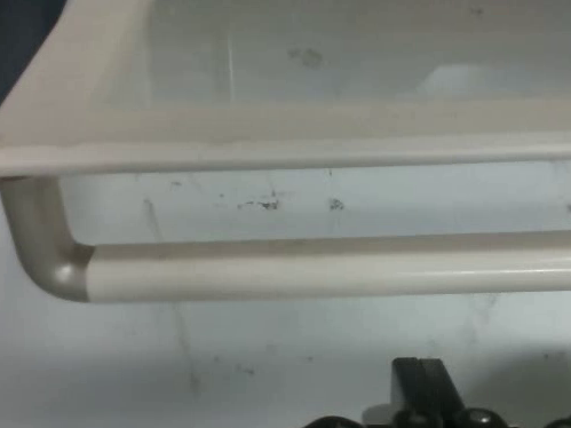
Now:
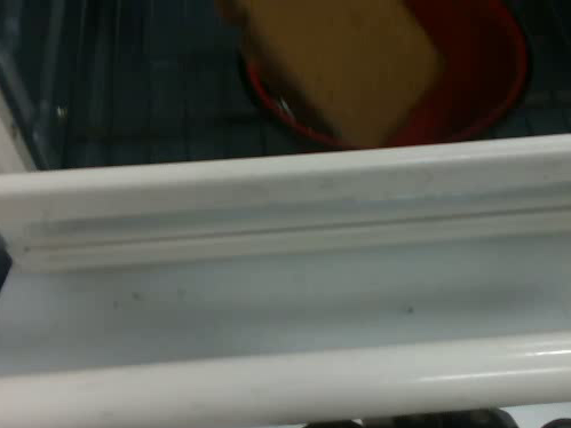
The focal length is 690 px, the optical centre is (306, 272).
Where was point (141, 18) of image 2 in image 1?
out of view
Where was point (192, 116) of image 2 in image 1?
out of view
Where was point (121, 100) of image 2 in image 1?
out of view
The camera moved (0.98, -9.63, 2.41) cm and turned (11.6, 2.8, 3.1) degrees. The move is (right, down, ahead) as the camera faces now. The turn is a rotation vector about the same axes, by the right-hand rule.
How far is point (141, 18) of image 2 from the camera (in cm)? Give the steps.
In image 1: out of view, so can't triangulate
Depth by eye ≈ 57.5 cm
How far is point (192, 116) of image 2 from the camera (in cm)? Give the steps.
In image 1: out of view, so can't triangulate
Depth by eye ≈ 51.7 cm
